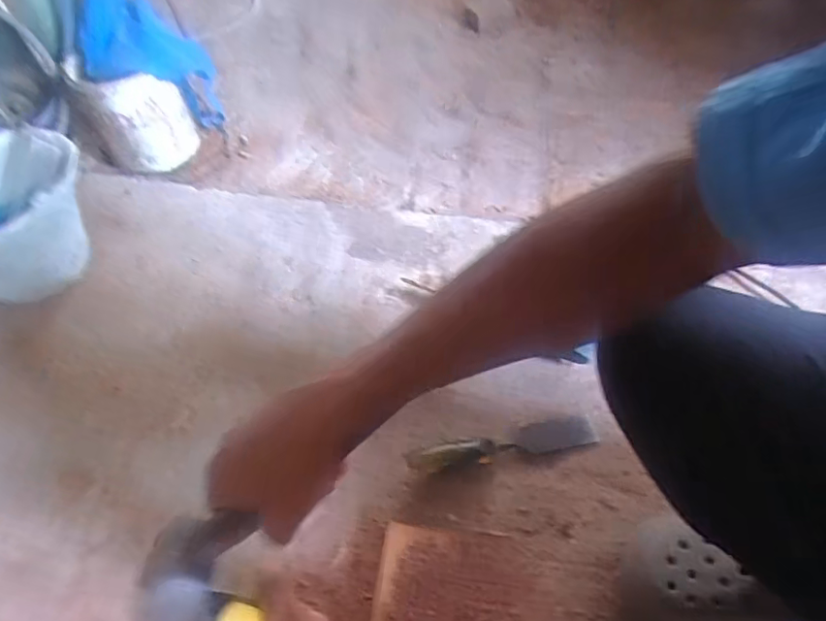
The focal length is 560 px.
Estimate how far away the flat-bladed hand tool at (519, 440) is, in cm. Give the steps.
Edge pixels: (407, 464), (592, 427)
True span across the view ≈ 23.1 cm
Span in the image = √((592 - 407)² + (464 - 427)²) = 189 px
Depth = focal length · true span / span in the image = 560 · 23.1 / 189 = 68.4 cm
